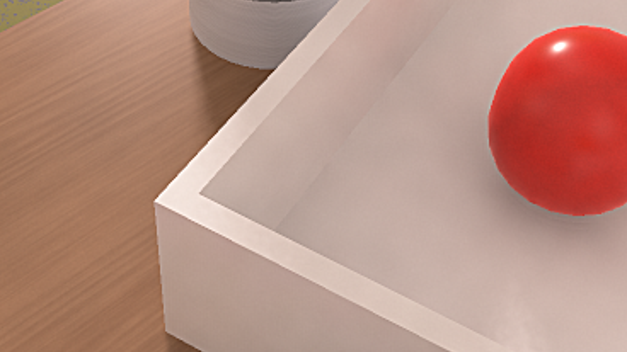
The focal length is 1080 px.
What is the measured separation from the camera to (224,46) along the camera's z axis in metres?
0.492

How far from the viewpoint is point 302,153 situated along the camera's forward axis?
1.382ft

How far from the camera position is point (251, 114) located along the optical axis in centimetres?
37.1

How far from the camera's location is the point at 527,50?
414 mm

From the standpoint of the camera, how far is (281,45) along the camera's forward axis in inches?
19.08
